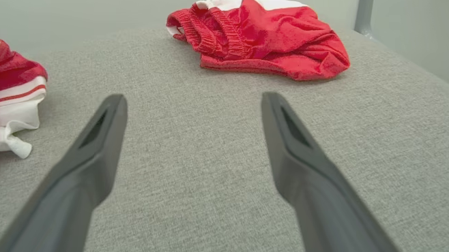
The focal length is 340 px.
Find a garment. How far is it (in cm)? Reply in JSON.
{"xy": [252, 35], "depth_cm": 33.7}
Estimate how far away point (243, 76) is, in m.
0.334
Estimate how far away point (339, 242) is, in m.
0.062
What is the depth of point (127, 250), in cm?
19.6
